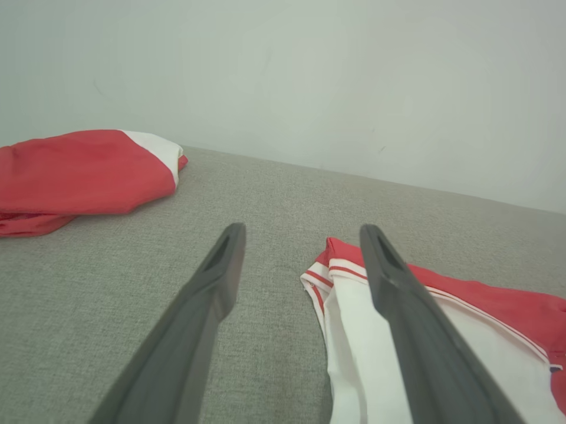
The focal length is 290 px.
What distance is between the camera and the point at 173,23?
502 millimetres

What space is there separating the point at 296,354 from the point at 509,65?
0.670 meters

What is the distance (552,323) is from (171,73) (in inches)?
25.25

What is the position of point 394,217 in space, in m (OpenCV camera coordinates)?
(0.132, 0.007, 0.341)

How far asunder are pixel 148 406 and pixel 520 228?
470mm

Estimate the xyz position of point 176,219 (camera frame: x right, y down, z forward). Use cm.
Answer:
(-10.0, 0.7, 27.5)

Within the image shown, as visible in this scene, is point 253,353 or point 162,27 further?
point 162,27

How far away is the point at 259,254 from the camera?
0.253 meters

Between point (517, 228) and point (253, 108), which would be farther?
point (253, 108)

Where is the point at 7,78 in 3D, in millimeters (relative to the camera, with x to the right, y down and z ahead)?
(-544, -264, 552)

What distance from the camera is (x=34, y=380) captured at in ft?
0.523

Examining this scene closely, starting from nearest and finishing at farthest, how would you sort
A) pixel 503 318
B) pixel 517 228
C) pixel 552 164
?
pixel 503 318 → pixel 517 228 → pixel 552 164

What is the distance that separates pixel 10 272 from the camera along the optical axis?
0.207m

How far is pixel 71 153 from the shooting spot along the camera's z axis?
29.0cm

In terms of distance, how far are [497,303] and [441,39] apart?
19.59 inches

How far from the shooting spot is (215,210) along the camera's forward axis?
29.6cm

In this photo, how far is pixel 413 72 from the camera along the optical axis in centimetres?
54.3

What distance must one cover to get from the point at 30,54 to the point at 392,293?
75.0 centimetres

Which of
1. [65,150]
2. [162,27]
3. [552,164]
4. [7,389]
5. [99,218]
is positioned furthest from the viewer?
[552,164]

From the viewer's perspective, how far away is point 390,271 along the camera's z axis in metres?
0.081

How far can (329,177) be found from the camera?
41.2 centimetres

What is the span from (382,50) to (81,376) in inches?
24.00

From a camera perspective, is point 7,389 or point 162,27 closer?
point 7,389
